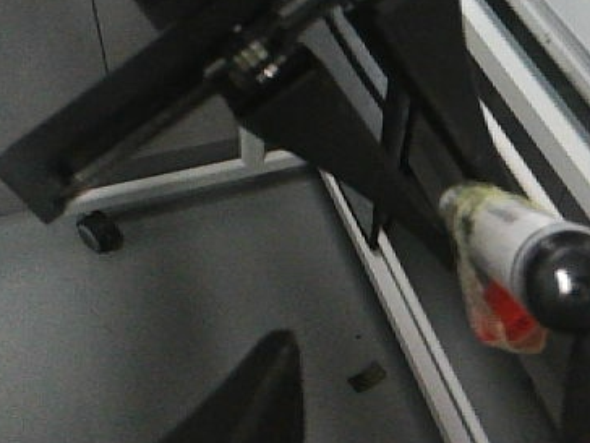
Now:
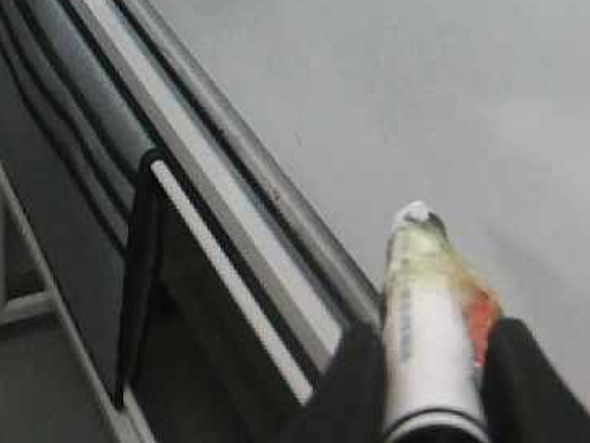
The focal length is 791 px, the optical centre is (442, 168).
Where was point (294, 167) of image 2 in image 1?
[568, 10]
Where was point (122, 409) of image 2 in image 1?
[376, 249]
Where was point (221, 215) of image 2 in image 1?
[484, 63]
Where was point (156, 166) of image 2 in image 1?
hidden
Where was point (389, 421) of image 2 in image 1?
on the gripper
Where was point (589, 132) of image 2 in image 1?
out of view
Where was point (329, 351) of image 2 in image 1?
out of view
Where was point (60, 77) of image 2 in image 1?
out of view
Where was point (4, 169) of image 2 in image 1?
hidden
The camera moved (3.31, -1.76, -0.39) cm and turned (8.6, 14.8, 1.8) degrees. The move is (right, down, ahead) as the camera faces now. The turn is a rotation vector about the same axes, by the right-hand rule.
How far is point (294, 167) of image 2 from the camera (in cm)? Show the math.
Same point in image 1: (568, 10)
Lens distortion: small
With the camera's turn undone = (568, 10) rotated by (-8.6, -14.8, -1.8) degrees = (359, 131)
Parallax in x = 359 - 294 = 65 px
Pixels from centre = 359 - 442 = -83 px
Depth = (focal length * move right - pixels from centre * move ahead) / parallax = (791 * 3.31 - (-83) * (-0.39)) / 65 = (2618.21 - 32.37) / 65 = 2585.84 / 65 = 39.8 cm
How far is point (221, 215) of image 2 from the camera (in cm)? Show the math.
Same point in image 1: (484, 63)
Lens distortion: small
With the camera's turn undone = (484, 63) rotated by (-8.6, -14.8, -1.8) degrees = (276, 184)
Parallax in x = 276 - 221 = 55 px
Pixels from centre = 276 - 442 = -166 px
Depth = (focal length * move right - pixels from centre * move ahead) / parallax = (791 * 3.31 - (-166) * (-0.39)) / 55 = (2618.21 - 64.74) / 55 = 2553.47 / 55 = 46.4 cm
